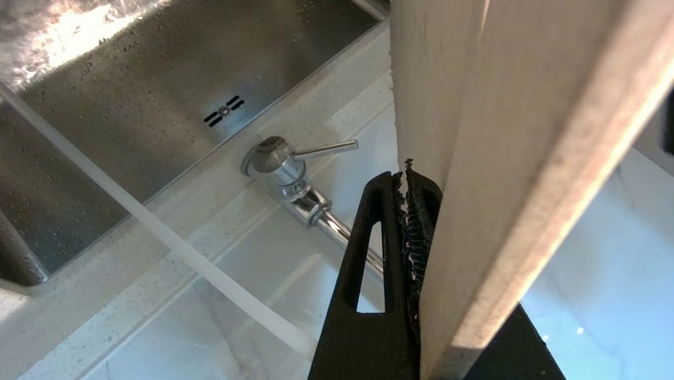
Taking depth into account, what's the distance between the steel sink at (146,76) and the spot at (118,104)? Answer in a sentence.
The steel sink at (146,76) and the spot at (118,104) sit about 4.6cm from each other.
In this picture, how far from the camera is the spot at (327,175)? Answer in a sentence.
The spot at (327,175) sits 56.6cm from the camera.
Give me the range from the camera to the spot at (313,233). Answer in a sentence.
The camera depth at the spot at (313,233) is 53.5cm.
